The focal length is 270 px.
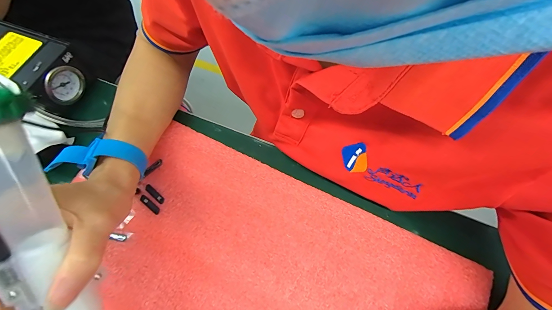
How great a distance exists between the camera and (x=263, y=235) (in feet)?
0.846

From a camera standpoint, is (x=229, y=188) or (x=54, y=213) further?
(x=229, y=188)

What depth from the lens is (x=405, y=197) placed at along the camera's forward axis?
22.9cm

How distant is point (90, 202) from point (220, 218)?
0.116 meters

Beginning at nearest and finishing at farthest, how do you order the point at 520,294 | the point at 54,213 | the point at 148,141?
1. the point at 54,213
2. the point at 520,294
3. the point at 148,141

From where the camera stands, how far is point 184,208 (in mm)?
272

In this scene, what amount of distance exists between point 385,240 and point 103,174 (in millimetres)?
255

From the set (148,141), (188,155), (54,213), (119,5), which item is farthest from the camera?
(119,5)

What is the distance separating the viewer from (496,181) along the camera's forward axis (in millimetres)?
172

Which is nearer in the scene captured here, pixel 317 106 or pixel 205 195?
pixel 317 106

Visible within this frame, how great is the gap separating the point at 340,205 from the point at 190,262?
15.5cm

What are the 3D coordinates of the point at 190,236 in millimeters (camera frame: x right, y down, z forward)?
(-84, 80, 260)

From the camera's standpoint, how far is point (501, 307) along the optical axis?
213 millimetres

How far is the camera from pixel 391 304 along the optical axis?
233mm

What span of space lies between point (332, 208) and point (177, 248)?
6.19 inches

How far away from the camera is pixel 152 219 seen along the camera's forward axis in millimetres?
268

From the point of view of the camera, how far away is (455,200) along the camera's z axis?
20.3 cm

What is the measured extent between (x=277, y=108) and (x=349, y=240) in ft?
0.476

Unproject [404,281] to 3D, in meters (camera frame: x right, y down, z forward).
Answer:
(0.116, 0.115, 0.239)

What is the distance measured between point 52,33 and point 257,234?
0.644m

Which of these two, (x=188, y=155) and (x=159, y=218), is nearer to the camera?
(x=159, y=218)

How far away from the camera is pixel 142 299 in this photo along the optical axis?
0.778ft

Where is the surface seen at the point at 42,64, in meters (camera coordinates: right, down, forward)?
(-0.253, -0.098, 0.289)
